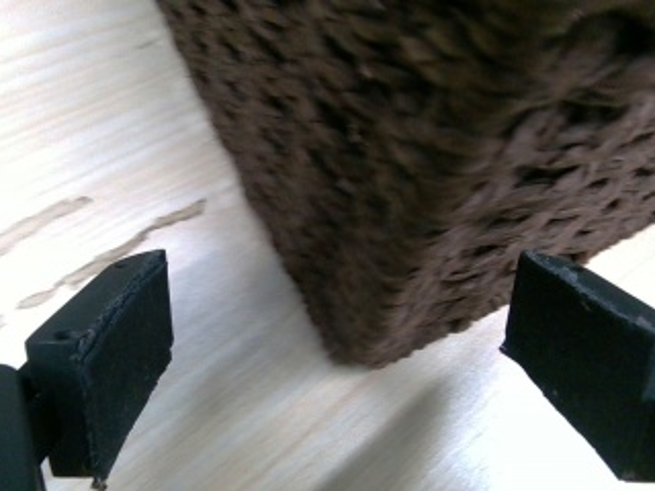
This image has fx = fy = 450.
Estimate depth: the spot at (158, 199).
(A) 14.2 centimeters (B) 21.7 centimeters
A
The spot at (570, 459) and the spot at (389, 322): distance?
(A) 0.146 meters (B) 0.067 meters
B
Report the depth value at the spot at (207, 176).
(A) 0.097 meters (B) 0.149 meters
B
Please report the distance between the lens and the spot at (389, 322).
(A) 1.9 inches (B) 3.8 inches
B
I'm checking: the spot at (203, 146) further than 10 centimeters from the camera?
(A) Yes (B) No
A
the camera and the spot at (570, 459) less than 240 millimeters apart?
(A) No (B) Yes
B
